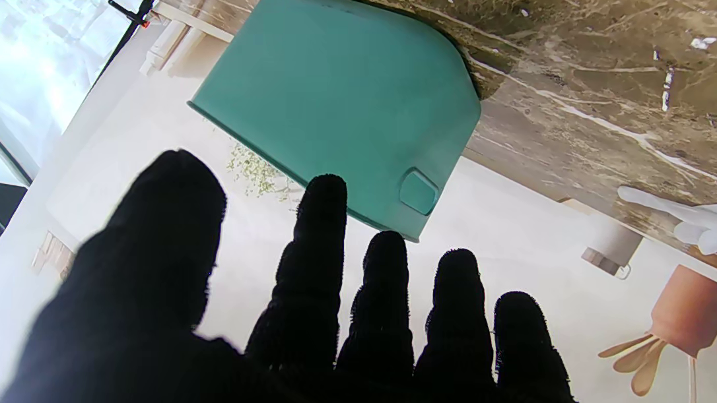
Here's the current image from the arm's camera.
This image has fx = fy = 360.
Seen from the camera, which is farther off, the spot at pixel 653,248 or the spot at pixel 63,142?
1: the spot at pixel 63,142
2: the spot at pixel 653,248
1
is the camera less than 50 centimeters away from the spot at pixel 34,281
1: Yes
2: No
2
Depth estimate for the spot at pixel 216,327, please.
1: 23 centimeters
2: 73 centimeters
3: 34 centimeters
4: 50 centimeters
2
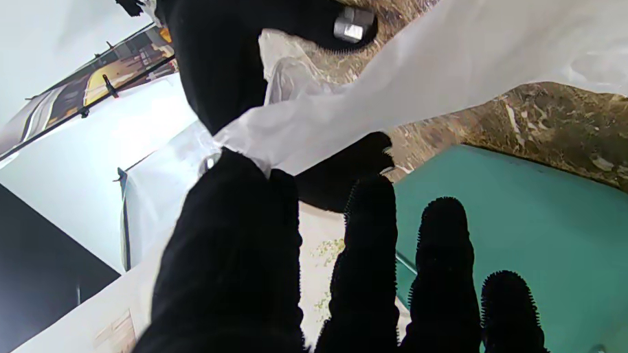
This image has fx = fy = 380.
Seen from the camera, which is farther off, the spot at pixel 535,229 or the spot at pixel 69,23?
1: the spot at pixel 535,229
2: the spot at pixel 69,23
2
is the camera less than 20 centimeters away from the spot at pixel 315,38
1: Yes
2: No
1
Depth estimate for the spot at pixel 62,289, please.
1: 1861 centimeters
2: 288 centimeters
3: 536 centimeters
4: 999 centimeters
2
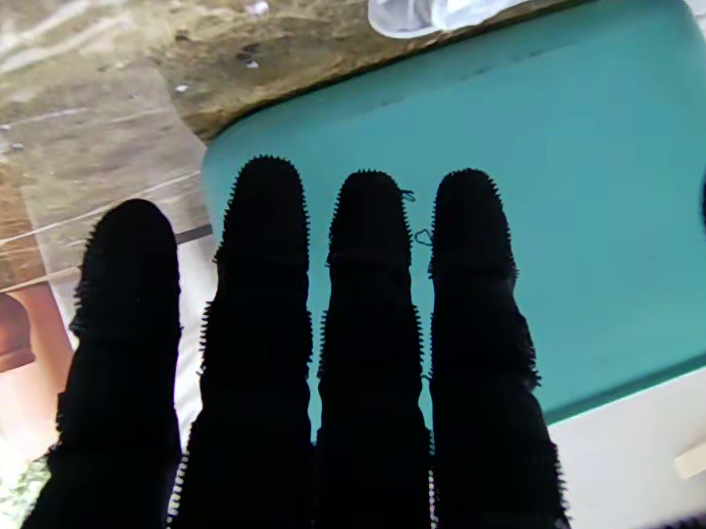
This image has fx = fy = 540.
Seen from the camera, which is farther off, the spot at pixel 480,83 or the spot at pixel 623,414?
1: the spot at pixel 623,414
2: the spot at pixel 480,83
1
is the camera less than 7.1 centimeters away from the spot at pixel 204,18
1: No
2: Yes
1
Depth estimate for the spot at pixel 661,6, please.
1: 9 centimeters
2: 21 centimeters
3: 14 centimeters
2
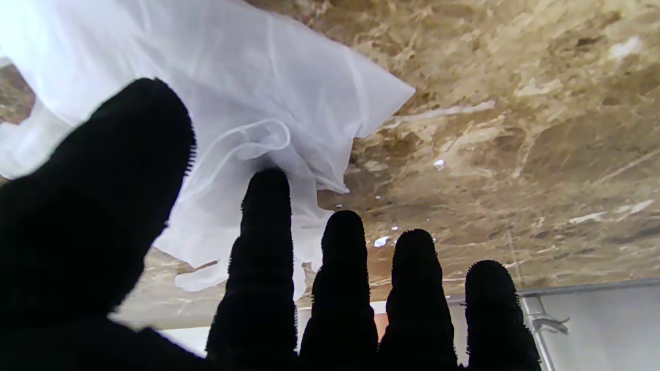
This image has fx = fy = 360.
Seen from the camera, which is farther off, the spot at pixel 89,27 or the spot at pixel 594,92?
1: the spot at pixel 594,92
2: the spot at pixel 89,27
1
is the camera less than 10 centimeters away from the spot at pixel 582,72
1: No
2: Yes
1
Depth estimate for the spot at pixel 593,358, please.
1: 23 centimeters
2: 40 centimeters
2
